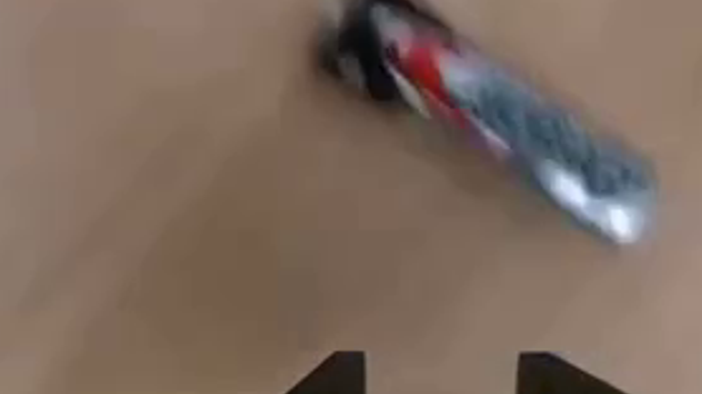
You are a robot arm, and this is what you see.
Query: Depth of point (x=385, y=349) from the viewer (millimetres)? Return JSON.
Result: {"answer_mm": 113}
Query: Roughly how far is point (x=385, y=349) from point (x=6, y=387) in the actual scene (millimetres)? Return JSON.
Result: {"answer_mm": 50}
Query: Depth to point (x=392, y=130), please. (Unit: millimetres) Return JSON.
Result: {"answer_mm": 108}
